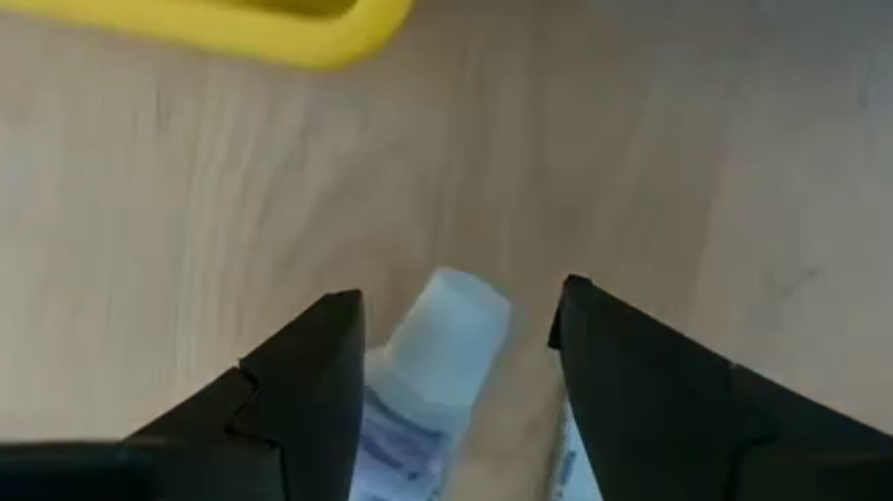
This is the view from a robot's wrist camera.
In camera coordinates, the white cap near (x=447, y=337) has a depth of 11 centimeters.
